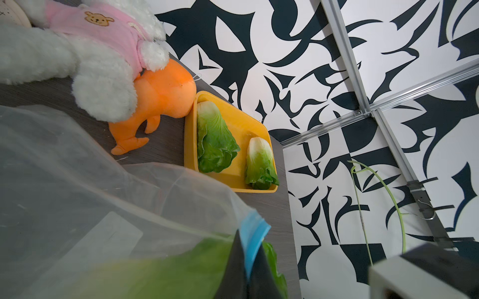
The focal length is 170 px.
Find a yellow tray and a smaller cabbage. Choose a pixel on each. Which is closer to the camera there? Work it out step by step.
Yellow tray: pixel (245, 128), depth ≈ 61.9 cm
Smaller cabbage: pixel (262, 177), depth ≈ 50.7 cm
Compare the depths: 50.7 < 61.9
Closer: smaller cabbage
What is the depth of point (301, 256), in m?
0.712
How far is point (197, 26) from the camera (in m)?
0.449
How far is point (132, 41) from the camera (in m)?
0.291
